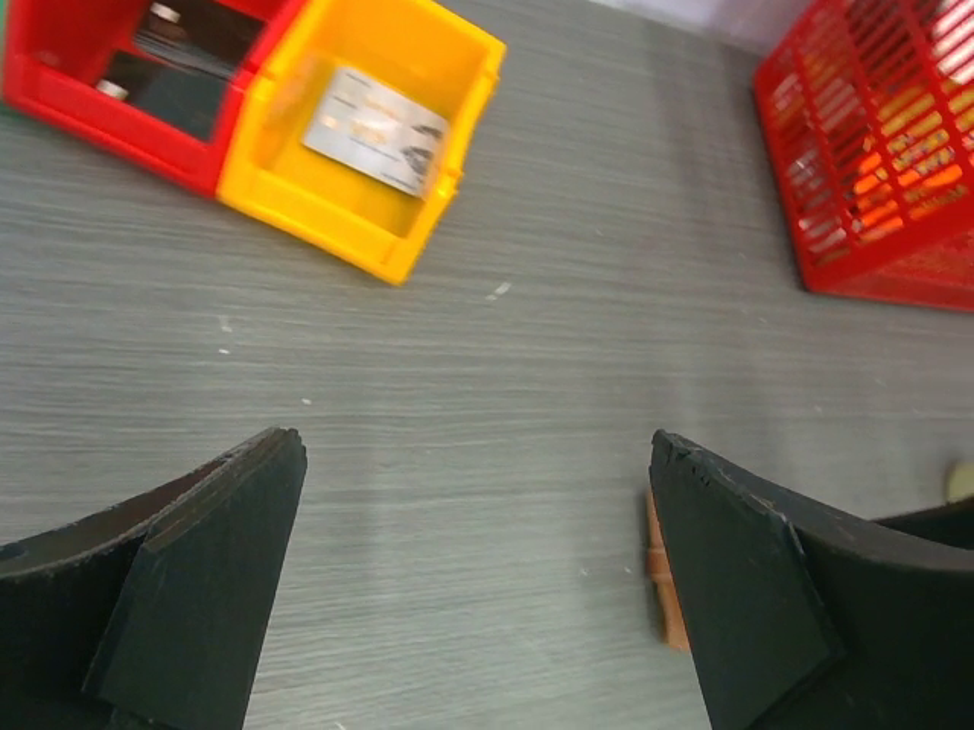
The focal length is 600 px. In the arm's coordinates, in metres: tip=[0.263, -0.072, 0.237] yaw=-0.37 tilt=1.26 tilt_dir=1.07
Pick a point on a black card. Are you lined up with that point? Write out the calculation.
Black card: at (184, 98)
Going straight down, the gripper lands at: (338, 528)
Gap right in the picture ~ -0.122 m
Gap up in the picture ~ 0.264 m
Picture right, in the arm's axes = (cos(yaw), sin(yaw)) = (cos(-0.37), sin(-0.37)) = (0.932, -0.362)
Picture up, in the arm's axes = (-sin(yaw), cos(yaw)) = (0.362, 0.932)
Move = gap right * picture right + gap up * picture up = -0.122 * (0.932, -0.362) + 0.264 * (0.362, 0.932) = (-0.018, 0.290) m
Goal = tip + move = (0.263, -0.072) + (-0.018, 0.290) = (0.245, 0.218) m
Distance to move = sqrt((-0.018)**2 + 0.290**2) = 0.291 m
Lined up (within 0.02 m)? 0.291 >= 0.02, so no
